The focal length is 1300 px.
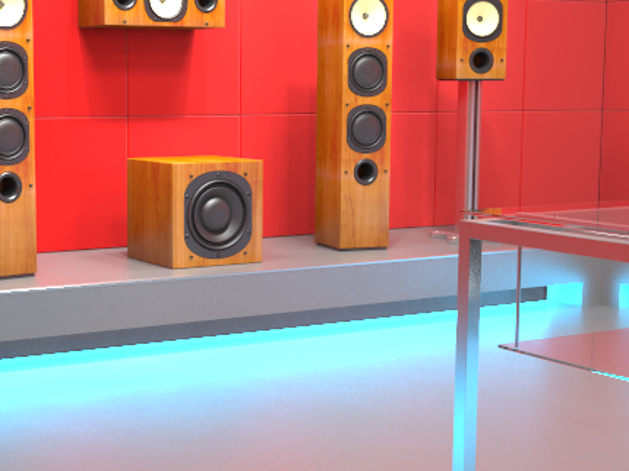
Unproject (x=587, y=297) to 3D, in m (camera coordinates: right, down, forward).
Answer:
(1.07, 0.25, 5.24)

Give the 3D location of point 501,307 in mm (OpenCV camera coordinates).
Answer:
(729, 286, 5191)

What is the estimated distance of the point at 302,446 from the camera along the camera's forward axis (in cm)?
316

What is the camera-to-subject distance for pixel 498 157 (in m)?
5.96

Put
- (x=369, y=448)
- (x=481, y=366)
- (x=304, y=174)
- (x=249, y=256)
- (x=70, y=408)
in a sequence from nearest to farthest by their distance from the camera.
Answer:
(x=369, y=448), (x=70, y=408), (x=481, y=366), (x=249, y=256), (x=304, y=174)

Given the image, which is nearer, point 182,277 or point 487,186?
point 182,277

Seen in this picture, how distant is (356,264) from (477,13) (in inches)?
47.4

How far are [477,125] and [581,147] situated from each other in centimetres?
121

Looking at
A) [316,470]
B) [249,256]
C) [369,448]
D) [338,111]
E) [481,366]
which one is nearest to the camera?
[316,470]

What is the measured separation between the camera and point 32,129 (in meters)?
4.13

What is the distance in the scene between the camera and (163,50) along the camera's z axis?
4.95m

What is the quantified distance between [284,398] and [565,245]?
76.7 inches

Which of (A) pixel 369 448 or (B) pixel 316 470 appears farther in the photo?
(A) pixel 369 448

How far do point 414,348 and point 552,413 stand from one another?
877 millimetres

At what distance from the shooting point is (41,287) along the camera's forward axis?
3935 mm

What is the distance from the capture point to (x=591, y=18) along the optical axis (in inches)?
244

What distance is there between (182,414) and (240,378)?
1.53 feet

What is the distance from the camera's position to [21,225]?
4127 millimetres

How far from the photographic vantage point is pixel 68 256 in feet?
15.3

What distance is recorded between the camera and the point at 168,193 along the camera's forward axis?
4.37 meters

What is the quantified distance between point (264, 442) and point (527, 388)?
0.98 meters

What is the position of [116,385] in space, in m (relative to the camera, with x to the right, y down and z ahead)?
(-0.58, 0.44, 3.75)

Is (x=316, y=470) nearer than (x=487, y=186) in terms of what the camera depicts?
Yes
